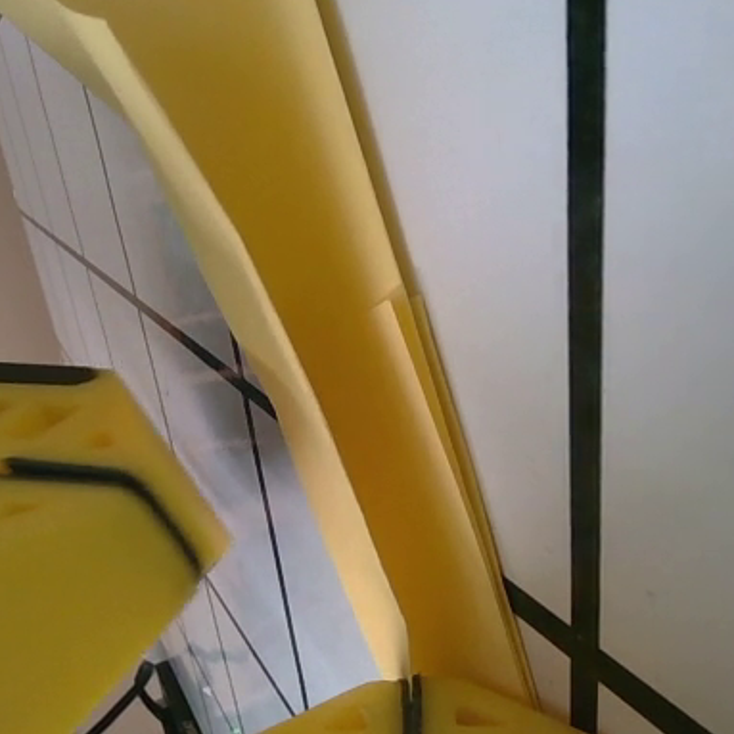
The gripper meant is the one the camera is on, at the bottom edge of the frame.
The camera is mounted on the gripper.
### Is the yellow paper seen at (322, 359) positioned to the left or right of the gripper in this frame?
left

